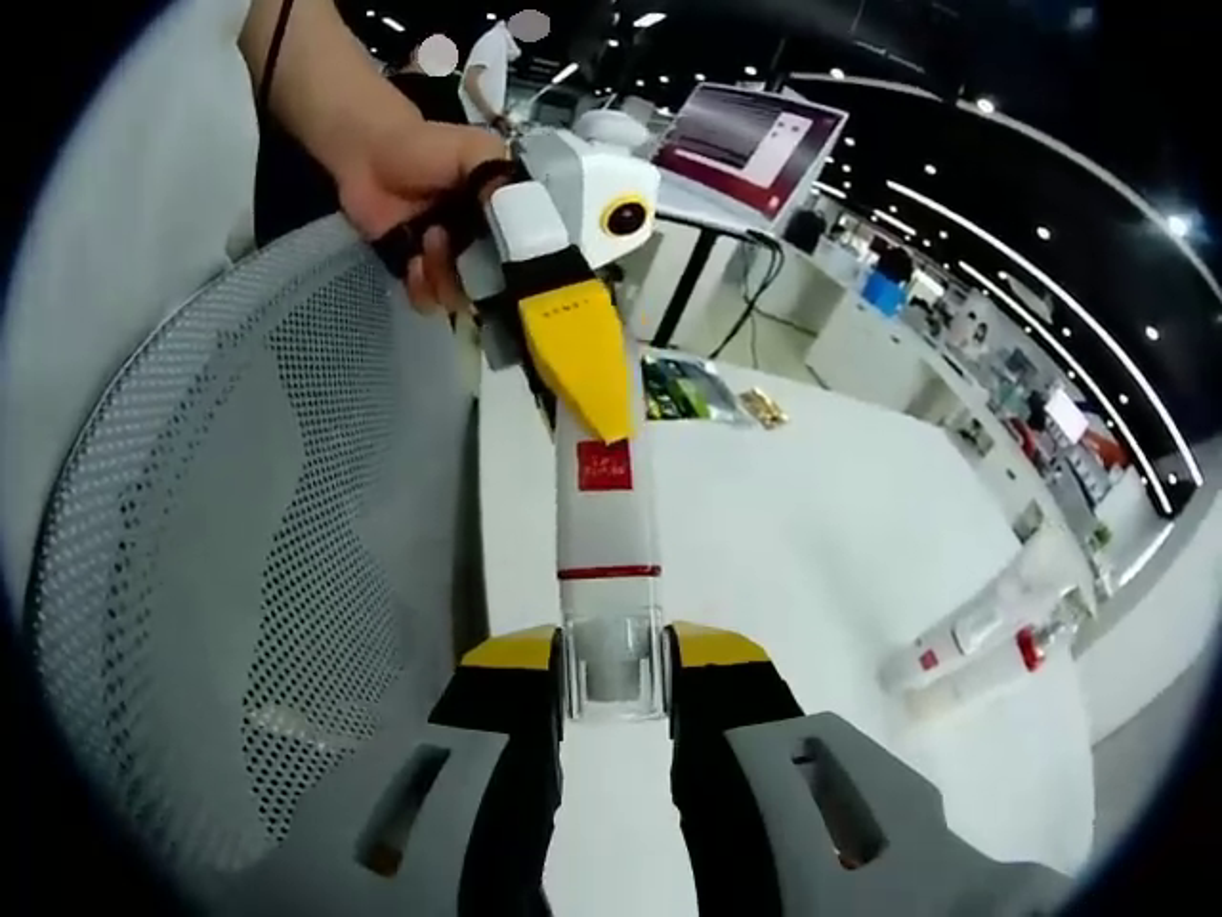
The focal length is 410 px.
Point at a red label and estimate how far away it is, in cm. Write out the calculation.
Pixel: (604, 467)
Edges: (579, 467), (631, 464)
Span in pixels = √((631 − 579)² + (467 − 464)²) = 52 px
Physical span ≈ 1.4 cm
Distance from the camera = focal length × physical span ÷ span in pixels = 410 × 1.4 ÷ 52 = 11.0 cm
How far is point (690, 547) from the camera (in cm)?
29.1
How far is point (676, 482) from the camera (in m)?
0.336
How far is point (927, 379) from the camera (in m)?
2.237
